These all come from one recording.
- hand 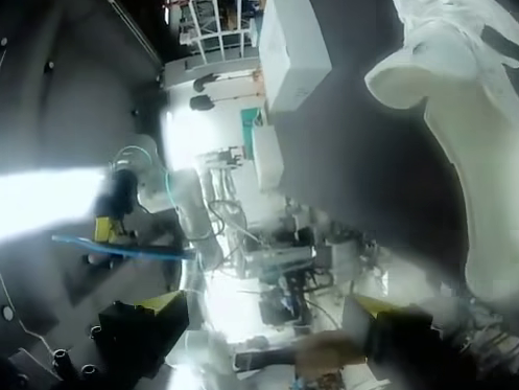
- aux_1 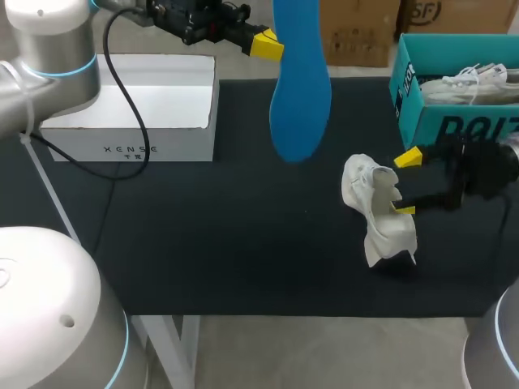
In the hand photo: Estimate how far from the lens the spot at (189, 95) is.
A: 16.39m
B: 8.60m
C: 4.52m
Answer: C
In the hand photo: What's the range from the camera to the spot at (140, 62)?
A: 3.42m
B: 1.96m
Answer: A
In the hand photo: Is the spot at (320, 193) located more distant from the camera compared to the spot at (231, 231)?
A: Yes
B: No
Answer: B
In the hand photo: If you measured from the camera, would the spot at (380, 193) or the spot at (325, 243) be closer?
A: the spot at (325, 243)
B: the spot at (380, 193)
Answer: B
